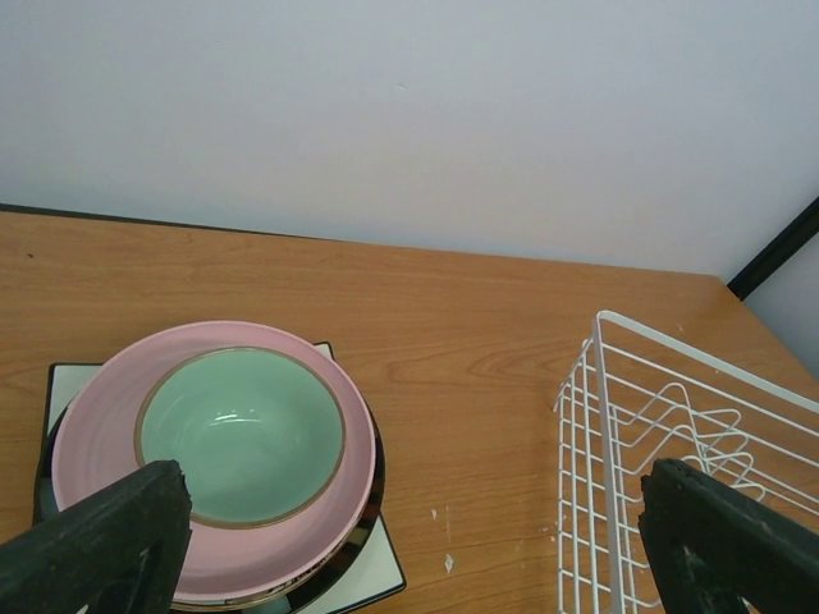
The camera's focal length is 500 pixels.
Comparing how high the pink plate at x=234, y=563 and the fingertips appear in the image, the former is lower.
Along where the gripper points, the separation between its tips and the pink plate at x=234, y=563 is 13 cm.
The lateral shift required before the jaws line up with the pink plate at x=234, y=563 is 11 cm to the left.
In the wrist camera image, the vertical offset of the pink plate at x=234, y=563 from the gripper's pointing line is 19 cm down.
